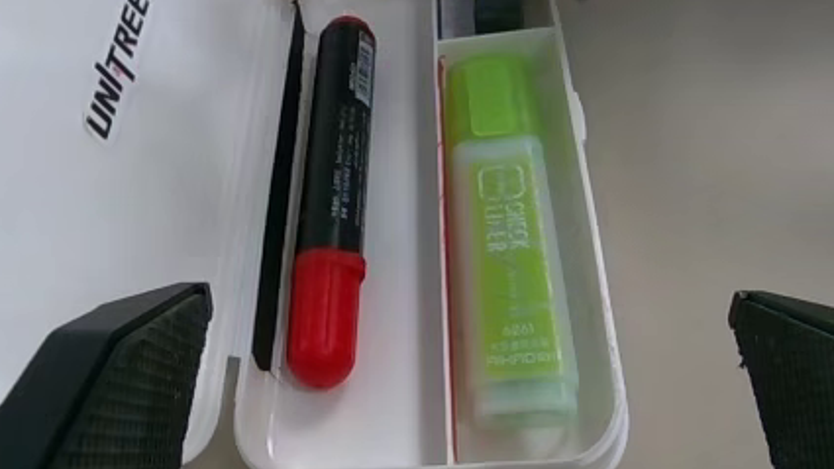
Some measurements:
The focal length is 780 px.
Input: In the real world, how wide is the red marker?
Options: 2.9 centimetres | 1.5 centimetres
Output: 1.5 centimetres
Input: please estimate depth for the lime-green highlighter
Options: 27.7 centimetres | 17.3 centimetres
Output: 17.3 centimetres
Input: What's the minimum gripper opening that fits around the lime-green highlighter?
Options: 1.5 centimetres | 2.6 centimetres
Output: 2.6 centimetres
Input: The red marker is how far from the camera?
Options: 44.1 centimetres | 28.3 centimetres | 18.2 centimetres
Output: 18.2 centimetres
